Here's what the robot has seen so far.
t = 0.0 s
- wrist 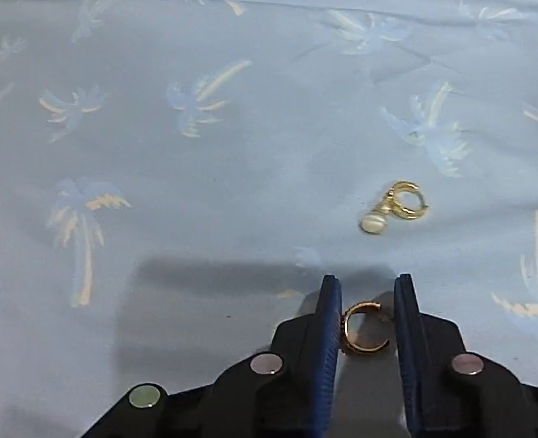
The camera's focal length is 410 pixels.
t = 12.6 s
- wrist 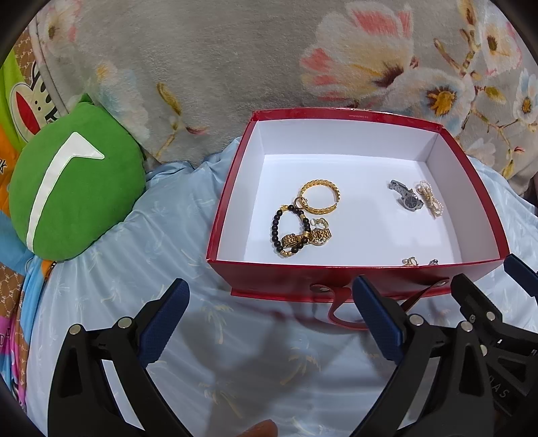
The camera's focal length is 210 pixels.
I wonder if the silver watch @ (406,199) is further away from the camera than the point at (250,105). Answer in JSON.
{"estimate": false}

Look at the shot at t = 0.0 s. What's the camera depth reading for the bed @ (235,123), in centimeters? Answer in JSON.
{"estimate_cm": 17.4}

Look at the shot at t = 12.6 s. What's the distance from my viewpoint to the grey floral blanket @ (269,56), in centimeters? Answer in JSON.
{"estimate_cm": 22.9}

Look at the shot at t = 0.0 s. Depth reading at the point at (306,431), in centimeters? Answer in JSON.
{"estimate_cm": 6.9}

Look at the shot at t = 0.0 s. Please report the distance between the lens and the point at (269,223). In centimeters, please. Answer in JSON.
{"estimate_cm": 14.7}

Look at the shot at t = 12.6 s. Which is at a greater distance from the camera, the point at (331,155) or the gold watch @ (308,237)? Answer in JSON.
{"estimate": "point at (331,155)"}

